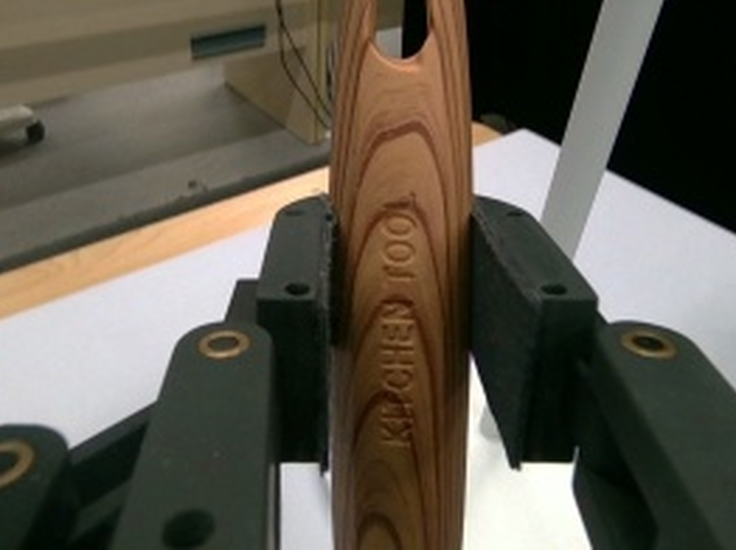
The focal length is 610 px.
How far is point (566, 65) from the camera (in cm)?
118.2
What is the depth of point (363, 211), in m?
0.094
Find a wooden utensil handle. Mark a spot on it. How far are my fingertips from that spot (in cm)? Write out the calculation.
Where the fingertips would meet: pixel (386, 254), depth ≈ 11.4 cm
Wooden utensil handle: pixel (403, 96), depth ≈ 9.2 cm
Forward = object depth − fingertip depth = 9.2 − 11.4 = -2.2 cm
Right of the fingertips ≈ 0.1 cm
Down from the fingertips ≈ -2.5 cm
Straight-line distance = √(forward² + right² + down²) = √((-2.2)² + 0.1² + (-2.5)²) = 3.3 cm
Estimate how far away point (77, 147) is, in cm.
185.0
